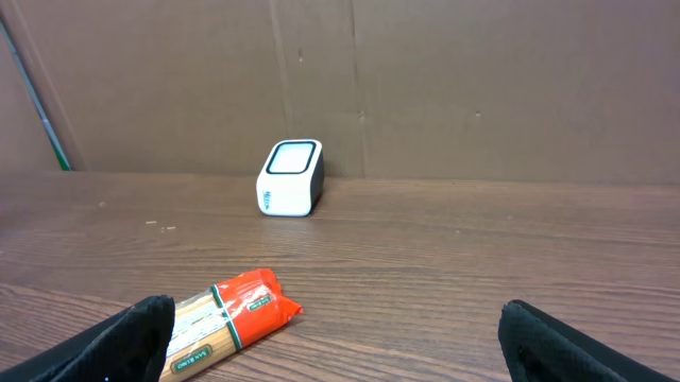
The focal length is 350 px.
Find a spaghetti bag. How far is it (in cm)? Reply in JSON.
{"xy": [241, 309], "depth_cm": 32.0}
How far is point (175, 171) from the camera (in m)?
0.828
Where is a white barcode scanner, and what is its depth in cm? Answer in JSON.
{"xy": [291, 174], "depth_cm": 53.9}
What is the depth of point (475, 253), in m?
0.415
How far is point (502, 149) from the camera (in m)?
0.562
